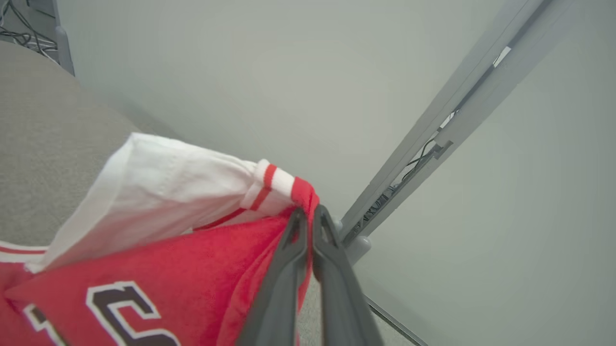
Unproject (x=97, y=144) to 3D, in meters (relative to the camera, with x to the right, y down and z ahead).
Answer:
(-0.248, -0.056, 0.273)

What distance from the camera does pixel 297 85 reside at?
43.7 cm

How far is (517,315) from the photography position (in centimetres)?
40.5

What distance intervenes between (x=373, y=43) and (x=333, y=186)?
0.832ft

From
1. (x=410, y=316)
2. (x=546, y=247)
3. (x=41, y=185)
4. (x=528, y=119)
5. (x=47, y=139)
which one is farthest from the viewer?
(x=410, y=316)

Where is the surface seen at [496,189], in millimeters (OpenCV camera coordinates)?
(287, -3, 354)

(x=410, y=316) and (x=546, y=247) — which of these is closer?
(x=546, y=247)

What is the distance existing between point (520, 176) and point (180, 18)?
2.237 feet

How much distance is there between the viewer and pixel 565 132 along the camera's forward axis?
28.8 centimetres

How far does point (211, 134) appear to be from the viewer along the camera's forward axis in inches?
23.32

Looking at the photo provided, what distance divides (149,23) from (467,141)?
0.69m

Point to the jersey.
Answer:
(159, 269)

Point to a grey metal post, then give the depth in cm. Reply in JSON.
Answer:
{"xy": [432, 124], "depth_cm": 35.8}

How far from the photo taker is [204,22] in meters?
0.47

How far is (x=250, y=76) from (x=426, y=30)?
12.64 inches

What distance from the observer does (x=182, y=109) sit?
0.59m

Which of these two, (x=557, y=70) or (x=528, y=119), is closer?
(x=557, y=70)

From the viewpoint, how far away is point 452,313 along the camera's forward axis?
1.551 ft

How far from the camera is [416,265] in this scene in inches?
18.73
